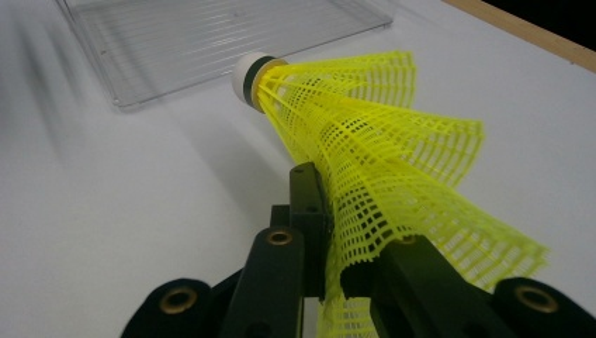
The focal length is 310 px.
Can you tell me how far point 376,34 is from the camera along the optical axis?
0.279m

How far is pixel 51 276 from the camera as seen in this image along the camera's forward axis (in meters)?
0.132

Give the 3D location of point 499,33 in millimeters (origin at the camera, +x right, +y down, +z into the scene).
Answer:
(200, -135, 298)

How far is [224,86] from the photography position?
0.716 feet

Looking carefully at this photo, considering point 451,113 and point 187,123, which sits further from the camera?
point 451,113

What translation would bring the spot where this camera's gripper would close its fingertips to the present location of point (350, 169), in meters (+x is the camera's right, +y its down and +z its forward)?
(0.006, -0.008, -0.025)

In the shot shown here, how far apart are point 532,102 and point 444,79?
66 mm

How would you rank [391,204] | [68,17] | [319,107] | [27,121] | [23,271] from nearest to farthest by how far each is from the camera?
[391,204], [319,107], [23,271], [27,121], [68,17]

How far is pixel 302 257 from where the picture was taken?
0.215 feet

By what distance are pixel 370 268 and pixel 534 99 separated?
0.811 feet

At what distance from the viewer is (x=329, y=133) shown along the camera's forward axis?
97mm

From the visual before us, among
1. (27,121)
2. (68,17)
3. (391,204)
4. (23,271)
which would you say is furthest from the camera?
(68,17)

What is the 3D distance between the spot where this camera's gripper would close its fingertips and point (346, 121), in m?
0.029

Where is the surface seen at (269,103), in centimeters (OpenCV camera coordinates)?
(-1.2, -2.8, 12.9)

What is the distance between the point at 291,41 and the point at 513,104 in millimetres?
182

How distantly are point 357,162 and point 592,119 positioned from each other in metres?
0.246

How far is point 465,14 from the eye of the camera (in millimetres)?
320

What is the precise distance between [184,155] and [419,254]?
0.484ft

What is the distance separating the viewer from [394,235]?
0.070m

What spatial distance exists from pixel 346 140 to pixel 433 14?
295mm

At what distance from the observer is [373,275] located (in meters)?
0.073

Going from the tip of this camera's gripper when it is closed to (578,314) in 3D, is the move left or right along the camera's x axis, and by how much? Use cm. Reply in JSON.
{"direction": "right", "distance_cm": 3.9}

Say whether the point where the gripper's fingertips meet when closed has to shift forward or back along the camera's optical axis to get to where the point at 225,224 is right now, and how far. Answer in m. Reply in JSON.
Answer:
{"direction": "forward", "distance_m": 0.040}

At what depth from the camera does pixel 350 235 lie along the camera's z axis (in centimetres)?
7.5

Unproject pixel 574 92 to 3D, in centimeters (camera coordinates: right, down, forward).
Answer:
(22.5, -6.3, 24.5)

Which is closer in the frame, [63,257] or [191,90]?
[63,257]

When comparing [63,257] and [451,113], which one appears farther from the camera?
[451,113]
